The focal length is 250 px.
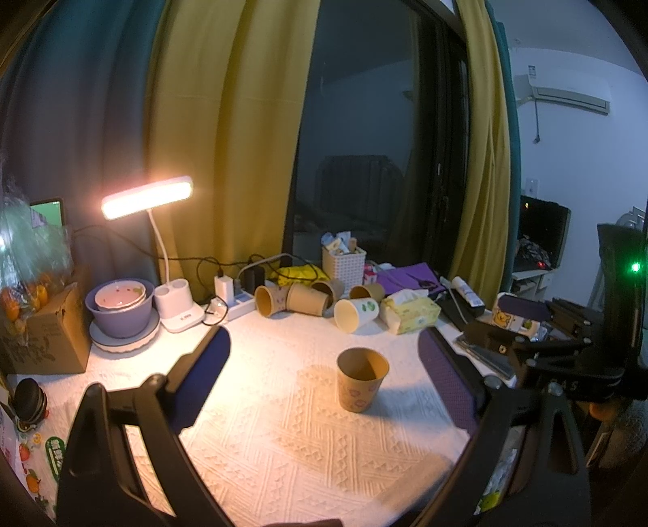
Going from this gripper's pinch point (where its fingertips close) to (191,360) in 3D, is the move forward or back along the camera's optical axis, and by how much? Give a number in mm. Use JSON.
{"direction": "back", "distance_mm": 48}

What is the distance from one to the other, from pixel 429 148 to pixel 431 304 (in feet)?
3.017

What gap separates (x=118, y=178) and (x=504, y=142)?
1.435m

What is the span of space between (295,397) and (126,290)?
16.71 inches

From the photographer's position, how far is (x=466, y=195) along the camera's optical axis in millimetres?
1002

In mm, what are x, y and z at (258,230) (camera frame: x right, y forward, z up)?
(-154, 587, 78)

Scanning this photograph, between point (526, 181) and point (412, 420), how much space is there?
1923 mm

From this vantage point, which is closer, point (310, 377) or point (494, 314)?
point (310, 377)

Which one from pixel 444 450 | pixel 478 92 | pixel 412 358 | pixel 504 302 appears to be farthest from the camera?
pixel 478 92

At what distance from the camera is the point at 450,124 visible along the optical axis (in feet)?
3.220

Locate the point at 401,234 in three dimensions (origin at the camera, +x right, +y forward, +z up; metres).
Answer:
(0.426, 1.286, 0.149)

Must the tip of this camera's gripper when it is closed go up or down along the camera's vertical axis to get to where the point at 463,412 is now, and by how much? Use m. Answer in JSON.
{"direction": "down", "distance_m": 0.020}

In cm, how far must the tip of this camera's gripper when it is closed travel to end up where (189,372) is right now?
7.3

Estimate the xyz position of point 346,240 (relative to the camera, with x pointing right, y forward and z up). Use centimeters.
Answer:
(6.9, 68.6, 6.2)

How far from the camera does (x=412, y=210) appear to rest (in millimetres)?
1232

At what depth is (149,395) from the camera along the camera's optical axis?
0.199 ft

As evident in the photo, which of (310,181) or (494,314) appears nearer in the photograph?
(494,314)

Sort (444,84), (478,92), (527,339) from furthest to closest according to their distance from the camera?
(444,84) → (478,92) → (527,339)

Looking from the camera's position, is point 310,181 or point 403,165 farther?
point 403,165

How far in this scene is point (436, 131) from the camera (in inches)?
39.82

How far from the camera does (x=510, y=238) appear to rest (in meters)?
0.957

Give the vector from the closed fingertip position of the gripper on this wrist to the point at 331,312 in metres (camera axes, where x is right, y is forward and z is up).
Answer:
(0.025, 0.469, -0.087)

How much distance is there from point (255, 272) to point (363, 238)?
620 millimetres

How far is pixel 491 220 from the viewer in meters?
0.982

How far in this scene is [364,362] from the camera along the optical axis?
0.350 meters

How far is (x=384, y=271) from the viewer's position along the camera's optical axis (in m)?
0.745

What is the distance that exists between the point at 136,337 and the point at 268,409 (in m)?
0.298
